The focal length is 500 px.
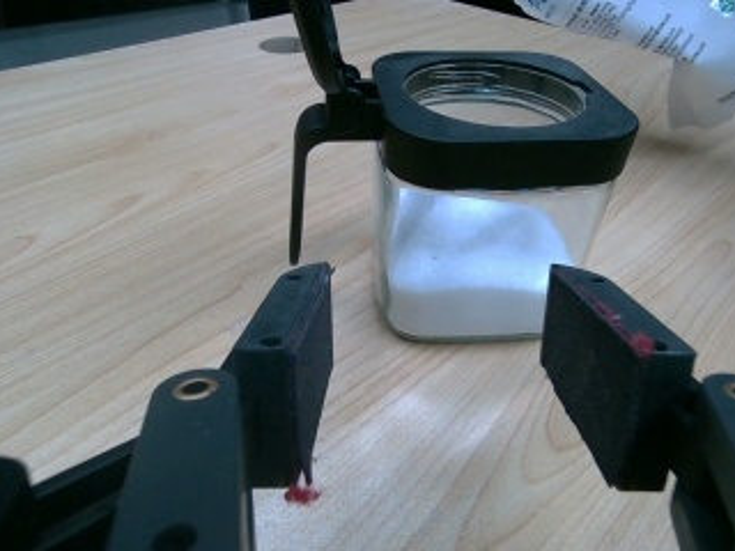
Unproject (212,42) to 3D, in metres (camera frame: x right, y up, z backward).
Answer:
(-0.138, 0.208, -0.447)

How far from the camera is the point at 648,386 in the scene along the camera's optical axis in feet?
0.221

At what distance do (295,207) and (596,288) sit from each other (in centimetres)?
10.9

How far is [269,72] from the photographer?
0.391 meters

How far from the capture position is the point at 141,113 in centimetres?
33.0

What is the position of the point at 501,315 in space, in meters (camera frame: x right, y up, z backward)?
(0.046, -0.014, -0.170)

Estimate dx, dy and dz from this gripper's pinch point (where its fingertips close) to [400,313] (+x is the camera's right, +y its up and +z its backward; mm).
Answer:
(-4, -7, -63)

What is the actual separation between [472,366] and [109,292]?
0.475 feet

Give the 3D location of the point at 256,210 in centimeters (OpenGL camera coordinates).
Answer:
(-5.4, 3.2, -24.6)

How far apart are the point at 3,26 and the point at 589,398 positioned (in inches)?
64.63

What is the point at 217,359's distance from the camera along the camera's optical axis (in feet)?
0.580

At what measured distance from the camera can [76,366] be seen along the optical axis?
0.573ft

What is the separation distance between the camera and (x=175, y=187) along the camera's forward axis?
263 millimetres

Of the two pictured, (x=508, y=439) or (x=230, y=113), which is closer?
(x=508, y=439)

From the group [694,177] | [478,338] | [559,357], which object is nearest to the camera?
[559,357]

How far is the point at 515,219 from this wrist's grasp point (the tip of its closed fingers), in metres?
0.054

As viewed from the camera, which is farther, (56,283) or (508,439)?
(56,283)

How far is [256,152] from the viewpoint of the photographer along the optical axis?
0.291m

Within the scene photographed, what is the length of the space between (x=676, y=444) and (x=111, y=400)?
0.160 m

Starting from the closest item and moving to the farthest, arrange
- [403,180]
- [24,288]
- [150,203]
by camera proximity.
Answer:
[403,180] → [24,288] → [150,203]

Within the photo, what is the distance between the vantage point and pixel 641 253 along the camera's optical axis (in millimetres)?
223

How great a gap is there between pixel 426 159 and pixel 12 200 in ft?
0.739

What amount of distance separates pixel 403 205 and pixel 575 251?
0.059 m

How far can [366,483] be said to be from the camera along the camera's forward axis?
0.142 meters

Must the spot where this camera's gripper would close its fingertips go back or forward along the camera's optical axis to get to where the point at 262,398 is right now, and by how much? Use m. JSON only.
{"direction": "back", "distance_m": 0.039}

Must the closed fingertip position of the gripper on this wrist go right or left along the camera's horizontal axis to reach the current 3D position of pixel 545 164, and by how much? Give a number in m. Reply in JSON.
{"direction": "right", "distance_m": 0.032}

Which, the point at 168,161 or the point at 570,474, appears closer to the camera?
the point at 570,474
